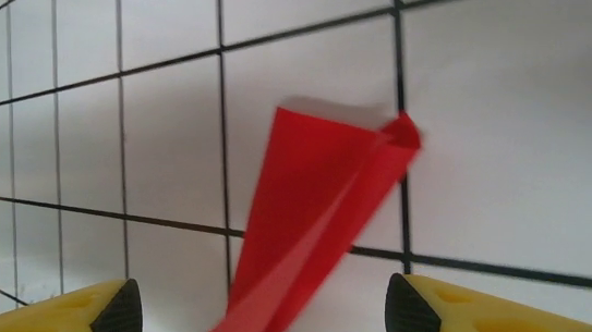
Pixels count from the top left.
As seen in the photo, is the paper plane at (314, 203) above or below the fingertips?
above
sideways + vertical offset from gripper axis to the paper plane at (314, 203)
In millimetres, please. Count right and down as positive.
(+25, +41)
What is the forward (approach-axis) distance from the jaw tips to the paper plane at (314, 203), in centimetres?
9.6
